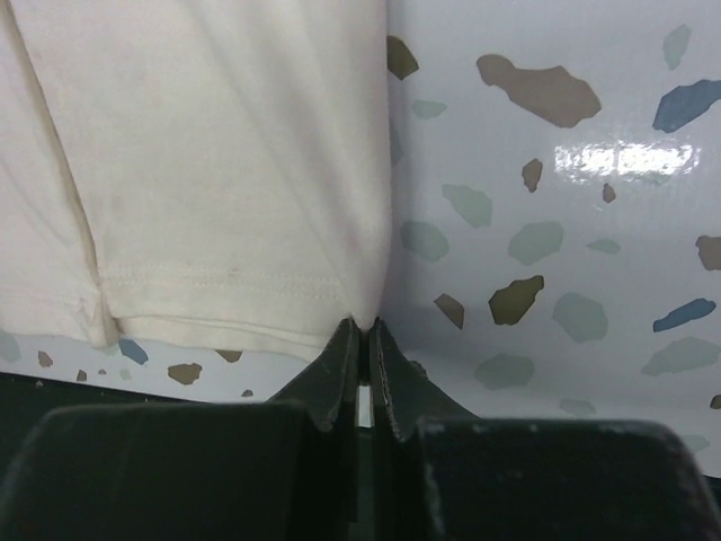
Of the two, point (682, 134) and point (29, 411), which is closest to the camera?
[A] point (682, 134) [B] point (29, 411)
A

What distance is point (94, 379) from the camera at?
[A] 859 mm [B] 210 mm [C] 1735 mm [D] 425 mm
B

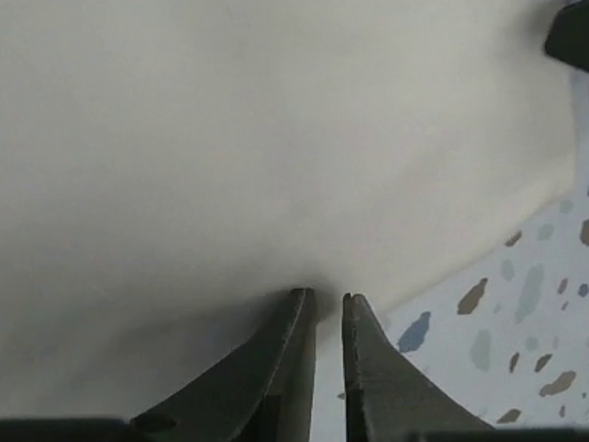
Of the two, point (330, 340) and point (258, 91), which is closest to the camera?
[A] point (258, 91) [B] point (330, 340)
A

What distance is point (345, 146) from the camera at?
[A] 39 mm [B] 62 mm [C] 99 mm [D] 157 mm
D

